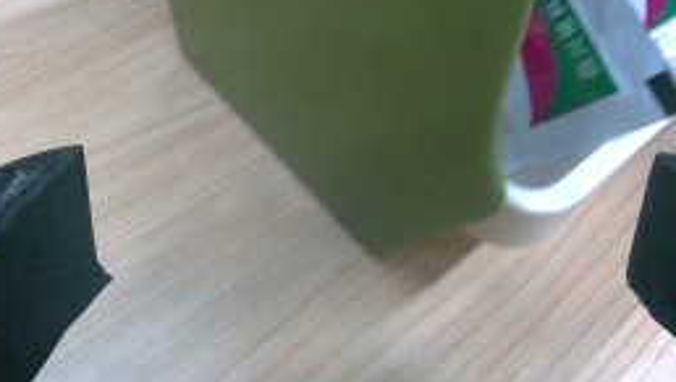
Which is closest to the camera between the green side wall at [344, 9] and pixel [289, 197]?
The green side wall at [344, 9], I think.
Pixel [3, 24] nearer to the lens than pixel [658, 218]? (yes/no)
no
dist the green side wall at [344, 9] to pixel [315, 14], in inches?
They're about 0.5 inches apart.
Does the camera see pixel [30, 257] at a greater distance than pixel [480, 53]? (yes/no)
no
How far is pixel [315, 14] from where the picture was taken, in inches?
That's 5.2 inches.
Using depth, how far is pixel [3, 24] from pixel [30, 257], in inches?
~8.1 inches
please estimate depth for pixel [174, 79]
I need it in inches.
It's 8.7 inches away.
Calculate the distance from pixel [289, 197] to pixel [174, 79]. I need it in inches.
About 2.8 inches apart.
